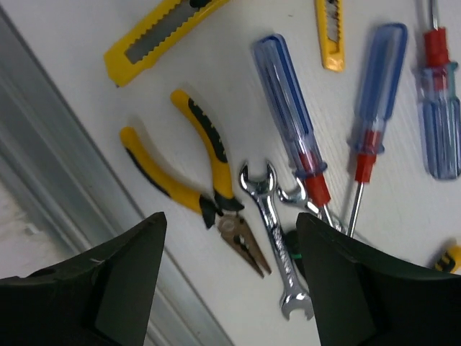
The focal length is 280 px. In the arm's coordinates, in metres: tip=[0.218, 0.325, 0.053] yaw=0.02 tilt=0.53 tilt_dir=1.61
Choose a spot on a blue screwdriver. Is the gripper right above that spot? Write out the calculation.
Blue screwdriver: pixel (387, 48)
Going straight down, the gripper lands at: (231, 181)
Gap right in the image: about 0.099 m
Gap up in the image: about 0.088 m
Image right, in the arm's axes = (cos(yaw), sin(yaw)) = (cos(0.02), sin(0.02)) = (1.000, 0.020)
Image up, in the arm's axes = (-sin(yaw), cos(yaw)) = (-0.020, 1.000)
Move = gap right * image right + gap up * image up = 0.099 * (1.000, 0.020) + 0.088 * (-0.020, 1.000) = (0.097, 0.090) m
Goal = tip + move = (0.218, 0.325) + (0.097, 0.090) = (0.315, 0.415) m
Distance to move = sqrt(0.097^2 + 0.090^2) = 0.132 m
Lined up (within 0.02 m)? 0.132 >= 0.02, so no
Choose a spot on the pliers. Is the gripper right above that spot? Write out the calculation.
Pliers: pixel (234, 230)
Going straight down, the gripper lands at: (231, 181)
Gap right in the image: about 0.001 m
Gap up in the image: about -0.040 m
Image right, in the arm's axes = (cos(yaw), sin(yaw)) = (cos(0.02), sin(0.02)) = (1.000, 0.020)
Image up, in the arm's axes = (-sin(yaw), cos(yaw)) = (-0.020, 1.000)
Move = gap right * image right + gap up * image up = 0.001 * (1.000, 0.020) + (-0.040) * (-0.020, 1.000) = (0.002, -0.040) m
Goal = tip + move = (0.218, 0.325) + (0.002, -0.040) = (0.220, 0.285) m
Distance to move = sqrt(0.002^2 + (-0.040)^2) = 0.040 m
Lined up (within 0.02 m)? 0.040 >= 0.02, so no
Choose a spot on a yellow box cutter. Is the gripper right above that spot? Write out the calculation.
Yellow box cutter: pixel (173, 18)
Going straight down, the gripper lands at: (231, 181)
Gap right in the image: about -0.035 m
Gap up in the image: about 0.107 m
Image right, in the arm's axes = (cos(yaw), sin(yaw)) = (cos(0.02), sin(0.02)) = (1.000, 0.020)
Image up, in the arm's axes = (-sin(yaw), cos(yaw)) = (-0.020, 1.000)
Move = gap right * image right + gap up * image up = -0.035 * (1.000, 0.020) + 0.107 * (-0.020, 1.000) = (-0.037, 0.106) m
Goal = tip + move = (0.218, 0.325) + (-0.037, 0.106) = (0.181, 0.431) m
Distance to move = sqrt((-0.037)^2 + 0.106^2) = 0.112 m
Lined up (within 0.02 m)? 0.112 >= 0.02, so no
